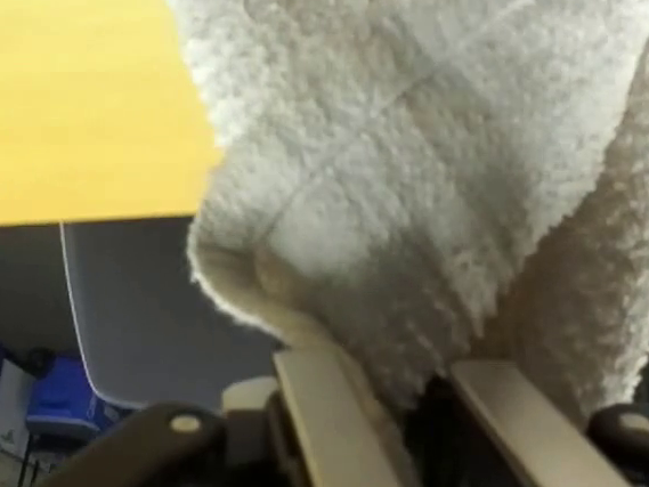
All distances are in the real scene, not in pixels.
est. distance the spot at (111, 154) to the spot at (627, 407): 640 mm
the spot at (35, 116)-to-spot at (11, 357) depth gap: 4126 mm
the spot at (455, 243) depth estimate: 141 mm
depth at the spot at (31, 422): 4783 mm
